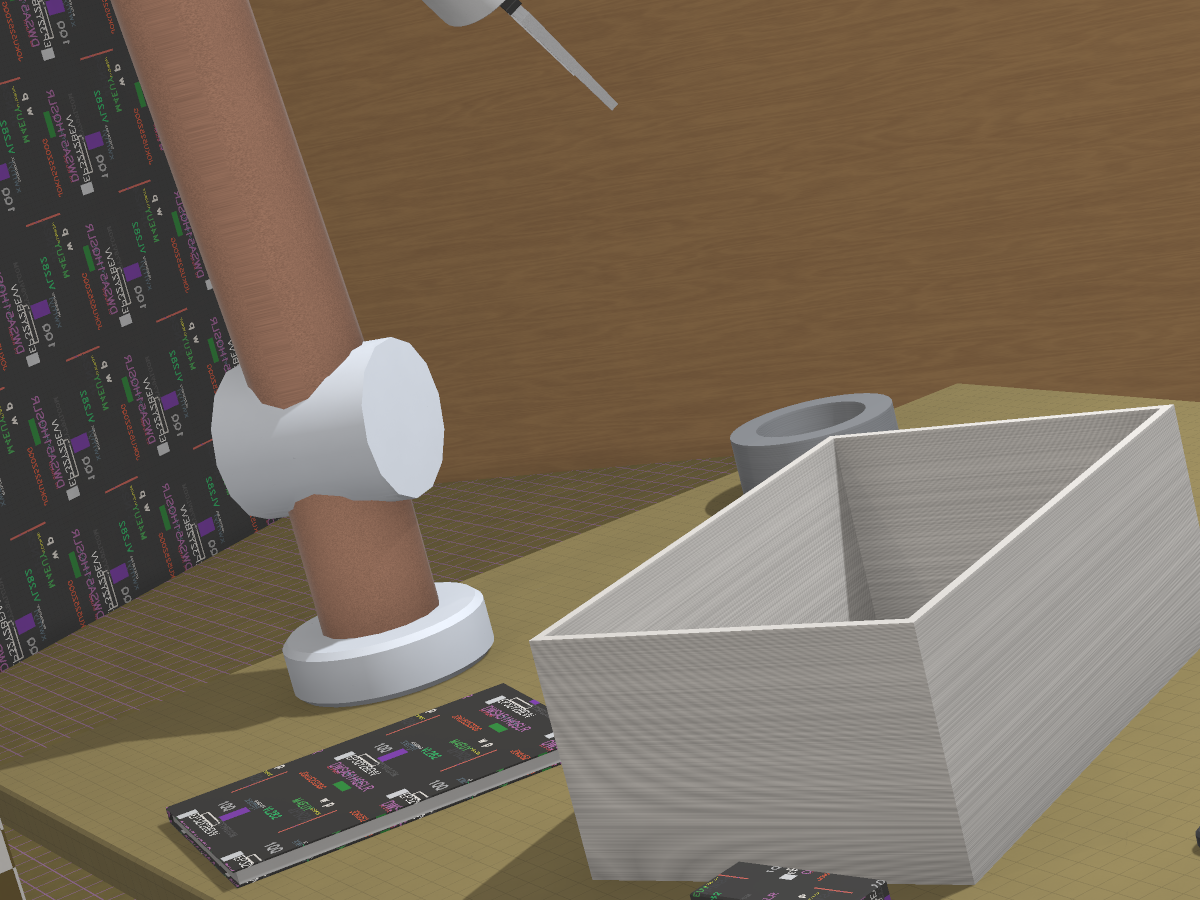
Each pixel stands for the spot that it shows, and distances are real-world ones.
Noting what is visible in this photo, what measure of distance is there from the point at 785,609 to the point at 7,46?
4.074m

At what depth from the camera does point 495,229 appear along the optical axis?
545.3 centimetres

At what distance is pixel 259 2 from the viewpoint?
5.580 meters

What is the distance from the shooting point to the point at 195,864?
4.798ft

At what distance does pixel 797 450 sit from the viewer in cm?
183.2

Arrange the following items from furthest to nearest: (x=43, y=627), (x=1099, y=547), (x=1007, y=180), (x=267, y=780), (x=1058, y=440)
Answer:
(x=43, y=627), (x=1007, y=180), (x=267, y=780), (x=1058, y=440), (x=1099, y=547)

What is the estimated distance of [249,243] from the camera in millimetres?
1611

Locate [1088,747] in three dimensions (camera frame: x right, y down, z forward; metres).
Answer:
(0.226, 0.138, 1.288)

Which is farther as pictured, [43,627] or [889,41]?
[43,627]

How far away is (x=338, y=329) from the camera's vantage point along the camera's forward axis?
1643 millimetres

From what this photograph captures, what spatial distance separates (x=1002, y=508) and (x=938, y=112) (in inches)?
137.12

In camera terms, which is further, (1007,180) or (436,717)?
(1007,180)

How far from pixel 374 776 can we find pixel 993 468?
369 millimetres

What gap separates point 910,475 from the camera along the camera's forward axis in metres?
1.488

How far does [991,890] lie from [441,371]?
14.760 ft

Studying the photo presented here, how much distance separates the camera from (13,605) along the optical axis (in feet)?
16.893

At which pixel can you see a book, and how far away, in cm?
[368, 784], 148.9 cm

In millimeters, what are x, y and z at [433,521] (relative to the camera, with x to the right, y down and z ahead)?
(-324, 139, 5417)
